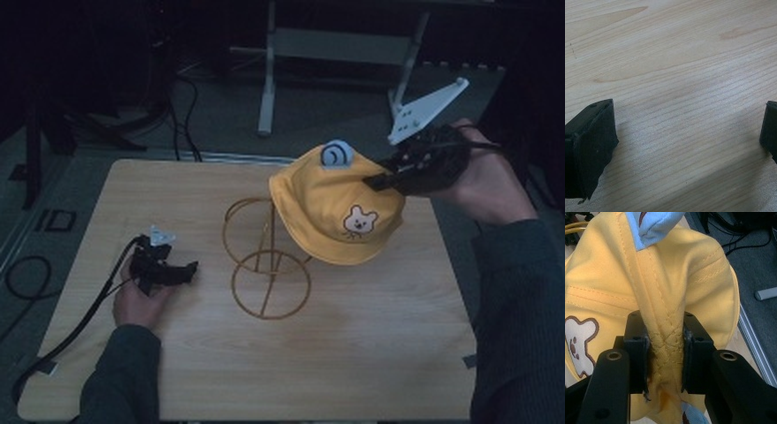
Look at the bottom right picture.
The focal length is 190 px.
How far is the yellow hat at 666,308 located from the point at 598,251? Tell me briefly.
Looks like 6.0 cm.
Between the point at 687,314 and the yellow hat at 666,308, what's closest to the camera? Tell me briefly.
The yellow hat at 666,308 is closer.
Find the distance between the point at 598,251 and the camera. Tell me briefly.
Roughly 11.2 cm from the viewpoint.
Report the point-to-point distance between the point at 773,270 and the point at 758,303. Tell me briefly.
37.6 cm or so.
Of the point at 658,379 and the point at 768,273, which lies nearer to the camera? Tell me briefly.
Closer: the point at 658,379
